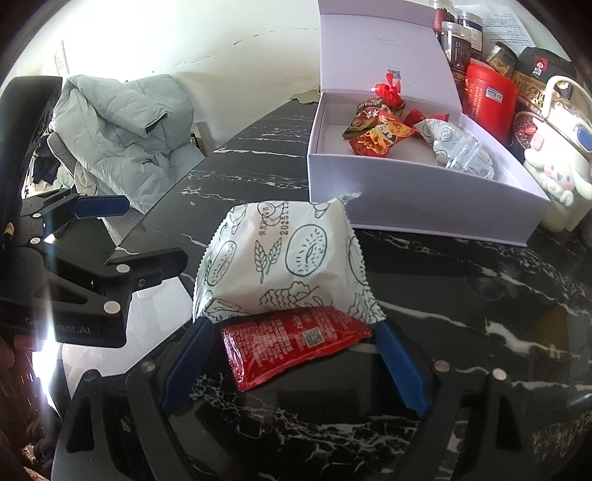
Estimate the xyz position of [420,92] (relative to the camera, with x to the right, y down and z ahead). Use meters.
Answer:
(0.187, -0.241, 0.231)

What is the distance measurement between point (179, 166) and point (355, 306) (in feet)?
2.624

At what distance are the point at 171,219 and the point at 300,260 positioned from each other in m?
0.163

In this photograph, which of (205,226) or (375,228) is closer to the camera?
(375,228)

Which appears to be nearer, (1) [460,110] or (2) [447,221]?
(2) [447,221]

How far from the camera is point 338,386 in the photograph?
10.2cm

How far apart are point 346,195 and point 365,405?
12.8 centimetres

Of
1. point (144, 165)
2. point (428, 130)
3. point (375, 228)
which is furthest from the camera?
point (144, 165)

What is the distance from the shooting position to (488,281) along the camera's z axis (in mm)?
125

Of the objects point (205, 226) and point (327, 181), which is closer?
point (327, 181)

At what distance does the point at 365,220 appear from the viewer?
0.161m

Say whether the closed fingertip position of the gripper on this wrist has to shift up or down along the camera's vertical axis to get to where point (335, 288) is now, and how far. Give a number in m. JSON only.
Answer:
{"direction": "up", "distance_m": 0.022}

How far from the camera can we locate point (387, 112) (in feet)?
0.690

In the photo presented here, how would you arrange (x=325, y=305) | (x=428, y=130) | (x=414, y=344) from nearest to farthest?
(x=414, y=344) → (x=325, y=305) → (x=428, y=130)

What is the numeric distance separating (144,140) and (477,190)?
2.607 feet

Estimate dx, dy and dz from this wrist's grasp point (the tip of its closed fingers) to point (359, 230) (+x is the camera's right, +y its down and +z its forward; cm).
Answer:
(4.9, -5.6, 3.7)

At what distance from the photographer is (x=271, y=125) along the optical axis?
33.0cm

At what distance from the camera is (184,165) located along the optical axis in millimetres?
690

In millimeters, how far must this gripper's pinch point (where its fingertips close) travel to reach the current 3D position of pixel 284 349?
23

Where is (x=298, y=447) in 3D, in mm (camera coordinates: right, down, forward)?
(2, 95, 83)

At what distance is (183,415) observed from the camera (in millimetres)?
95

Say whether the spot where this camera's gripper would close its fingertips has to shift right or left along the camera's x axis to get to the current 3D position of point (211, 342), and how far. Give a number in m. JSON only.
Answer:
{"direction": "left", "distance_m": 0.044}

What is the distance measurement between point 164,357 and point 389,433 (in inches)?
4.45

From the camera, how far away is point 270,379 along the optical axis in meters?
0.108

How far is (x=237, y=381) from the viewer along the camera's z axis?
0.106 m

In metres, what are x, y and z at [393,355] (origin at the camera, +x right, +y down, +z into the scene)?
(0.046, 0.046, 0.090)

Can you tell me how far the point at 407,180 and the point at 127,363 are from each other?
21.7 centimetres
